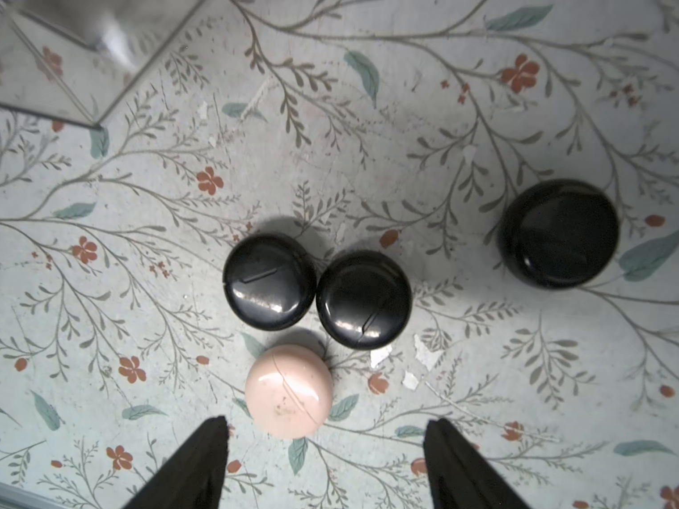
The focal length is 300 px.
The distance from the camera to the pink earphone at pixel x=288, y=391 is 16.0 cm.
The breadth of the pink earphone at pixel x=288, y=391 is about 4.8 cm.
